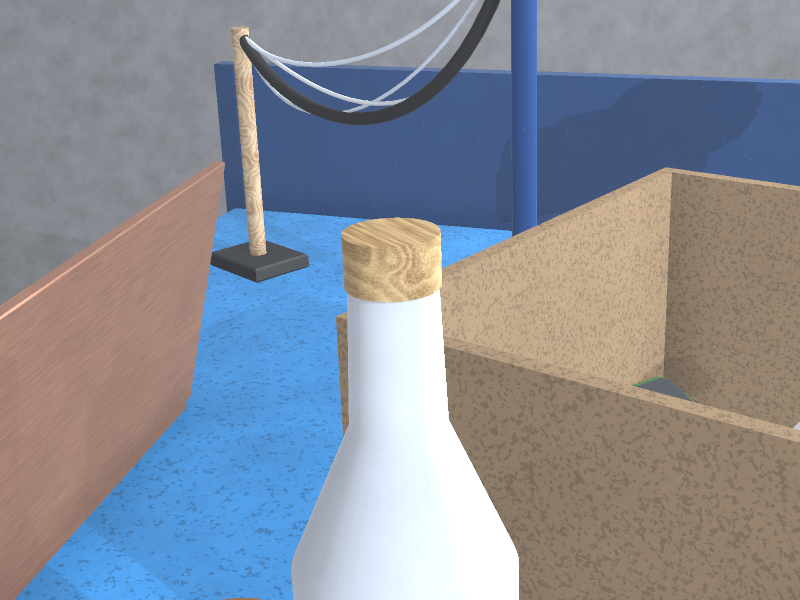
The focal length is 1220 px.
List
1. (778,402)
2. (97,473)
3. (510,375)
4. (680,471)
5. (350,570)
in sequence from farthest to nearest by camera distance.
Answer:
(97,473)
(778,402)
(510,375)
(680,471)
(350,570)

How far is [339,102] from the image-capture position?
1.405 meters

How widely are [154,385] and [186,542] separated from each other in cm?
13.8

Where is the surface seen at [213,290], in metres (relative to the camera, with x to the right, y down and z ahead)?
(-0.187, -0.010, 1.228)

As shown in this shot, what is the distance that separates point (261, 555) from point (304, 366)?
0.966 ft

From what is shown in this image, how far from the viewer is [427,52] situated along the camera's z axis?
322.0 cm

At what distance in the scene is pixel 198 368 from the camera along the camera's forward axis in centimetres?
104.4

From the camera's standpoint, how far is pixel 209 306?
46.68 inches

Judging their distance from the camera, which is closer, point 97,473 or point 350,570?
point 350,570

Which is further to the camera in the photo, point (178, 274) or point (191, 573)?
point (178, 274)

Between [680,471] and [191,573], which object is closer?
[680,471]

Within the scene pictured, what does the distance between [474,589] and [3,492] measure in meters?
0.376

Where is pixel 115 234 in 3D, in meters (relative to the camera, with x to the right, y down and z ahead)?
(-0.170, -0.039, 0.732)

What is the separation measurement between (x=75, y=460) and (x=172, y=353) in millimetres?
151

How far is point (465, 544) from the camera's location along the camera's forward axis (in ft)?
1.249

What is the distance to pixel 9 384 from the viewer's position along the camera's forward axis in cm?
63.9

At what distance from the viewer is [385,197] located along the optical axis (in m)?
1.424

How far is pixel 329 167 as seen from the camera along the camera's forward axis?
143.8cm

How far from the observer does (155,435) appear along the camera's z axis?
35.90 inches

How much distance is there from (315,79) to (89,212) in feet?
6.656

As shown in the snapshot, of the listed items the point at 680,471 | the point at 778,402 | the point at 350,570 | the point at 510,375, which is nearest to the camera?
the point at 350,570

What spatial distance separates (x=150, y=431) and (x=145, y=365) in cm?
7.3

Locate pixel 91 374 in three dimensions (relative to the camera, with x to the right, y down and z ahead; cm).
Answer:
(-18.9, 4.6, 74.9)
